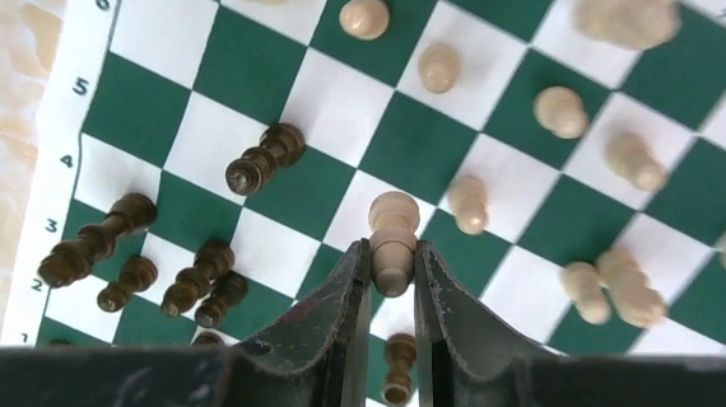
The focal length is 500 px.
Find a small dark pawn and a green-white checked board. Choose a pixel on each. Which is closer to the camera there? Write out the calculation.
Small dark pawn: pixel (140, 274), depth: about 22.8 cm
Green-white checked board: pixel (173, 74), depth: about 20.0 cm
Comparison: 20.0 < 22.8
Closer to the camera: green-white checked board
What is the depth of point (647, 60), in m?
0.18
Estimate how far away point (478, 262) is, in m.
0.22
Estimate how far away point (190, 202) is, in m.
0.22
